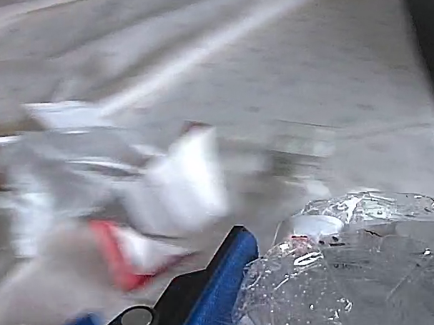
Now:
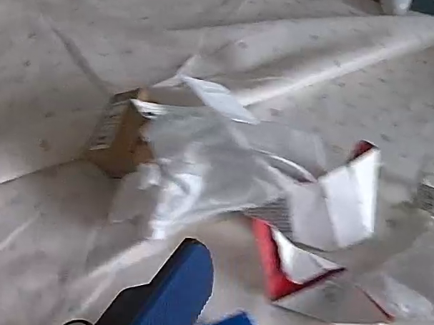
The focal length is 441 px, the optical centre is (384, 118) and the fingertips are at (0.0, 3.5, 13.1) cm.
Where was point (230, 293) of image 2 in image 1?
[90, 294]
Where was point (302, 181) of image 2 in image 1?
[126, 175]
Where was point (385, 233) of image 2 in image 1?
[241, 207]
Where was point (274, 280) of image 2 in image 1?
[121, 275]
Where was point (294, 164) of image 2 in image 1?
[110, 163]
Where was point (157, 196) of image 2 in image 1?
[11, 218]
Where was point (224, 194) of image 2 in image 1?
[62, 204]
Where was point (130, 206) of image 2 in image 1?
[1, 232]
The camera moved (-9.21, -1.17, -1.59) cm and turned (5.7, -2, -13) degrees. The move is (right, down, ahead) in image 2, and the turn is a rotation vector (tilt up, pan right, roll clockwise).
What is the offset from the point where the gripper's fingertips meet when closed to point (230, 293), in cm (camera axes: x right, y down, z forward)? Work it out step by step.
Same point in image 1: (90, 294)
Lens distortion: too large to triangulate
Depth by eye ≈ 19.9 cm
Right of the camera ≈ -7.7 cm
Down from the camera ≈ 8.8 cm
From the fingertips = (right, down, depth) - fingertips = (-7.7, 8.8, 19.9) - (0.0, 3.5, 13.1) = (-7.7, 5.3, 6.8) cm
Is that point where the fingertips would close? no
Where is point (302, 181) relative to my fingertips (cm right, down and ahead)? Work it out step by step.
Same point in image 1: (126, 175)
Lens distortion: too large to triangulate
Depth by eye ≈ 22.2 cm
Right of the camera = (x - centre x) × depth / focal length = (302 - 384) × 22.2 / 441 = -4.1 cm
Down from the camera = (y - centre y) × depth / focal length = (181 - 118) × 22.2 / 441 = 3.2 cm
From the fingertips = (right, down, depth) - fingertips = (-4.1, 3.2, 22.2) - (0.0, 3.5, 13.1) = (-4.1, -0.3, 9.1) cm
Is that point where the fingertips would close? no
